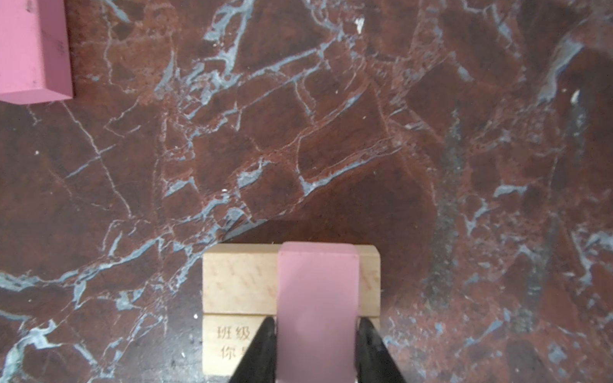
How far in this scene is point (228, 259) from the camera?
0.113 metres

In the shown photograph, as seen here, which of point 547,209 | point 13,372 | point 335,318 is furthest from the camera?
point 13,372

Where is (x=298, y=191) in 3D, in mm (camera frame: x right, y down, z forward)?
(-4, 0, 124)

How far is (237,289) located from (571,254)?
0.151 meters

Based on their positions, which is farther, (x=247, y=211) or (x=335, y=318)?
(x=247, y=211)

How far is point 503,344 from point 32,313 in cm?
22.9

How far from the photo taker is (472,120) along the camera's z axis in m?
0.117

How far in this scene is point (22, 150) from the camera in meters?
0.132

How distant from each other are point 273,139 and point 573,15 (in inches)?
5.78

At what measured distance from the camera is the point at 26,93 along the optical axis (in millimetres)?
117

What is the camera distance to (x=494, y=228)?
0.391ft

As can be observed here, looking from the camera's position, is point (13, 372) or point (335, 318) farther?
point (13, 372)

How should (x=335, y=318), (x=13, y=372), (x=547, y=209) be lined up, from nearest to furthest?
1. (x=335, y=318)
2. (x=547, y=209)
3. (x=13, y=372)

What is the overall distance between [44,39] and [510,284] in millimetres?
234

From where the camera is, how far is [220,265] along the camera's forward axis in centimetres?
11.3

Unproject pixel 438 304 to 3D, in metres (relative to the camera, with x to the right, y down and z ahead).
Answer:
(0.062, 0.049, 0.122)

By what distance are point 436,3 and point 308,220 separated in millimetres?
111

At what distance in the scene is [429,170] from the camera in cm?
12.0

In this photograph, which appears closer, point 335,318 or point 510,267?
point 335,318

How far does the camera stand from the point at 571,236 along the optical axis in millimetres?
117

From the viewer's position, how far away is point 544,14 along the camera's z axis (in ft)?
0.370

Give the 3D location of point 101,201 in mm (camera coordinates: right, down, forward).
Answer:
(-100, 4, 131)

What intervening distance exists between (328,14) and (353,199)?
0.271ft
